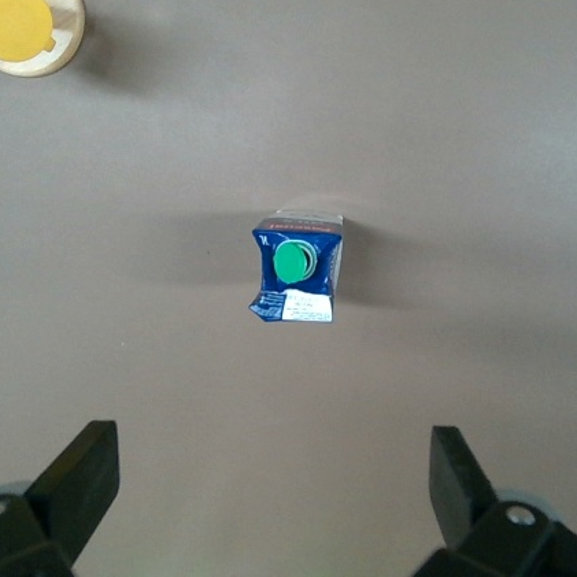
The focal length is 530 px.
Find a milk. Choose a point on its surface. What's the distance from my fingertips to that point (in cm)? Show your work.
Where the fingertips would meet: at (275, 454), depth: about 16.4 cm
Milk: at (298, 269), depth: about 40.7 cm
Ahead = object depth - fingertip depth = 40.7 - 16.4 = 24.3 cm
Right of the fingertips: about 0.2 cm
Down from the fingertips: about -5.1 cm
Total distance = sqrt(ahead^2 + right^2 + down^2) = sqrt(24.3^2 + 0.2^2 + (-5.1)^2) = 24.8 cm
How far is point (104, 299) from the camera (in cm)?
63.4
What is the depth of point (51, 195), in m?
0.616
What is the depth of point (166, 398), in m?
0.651
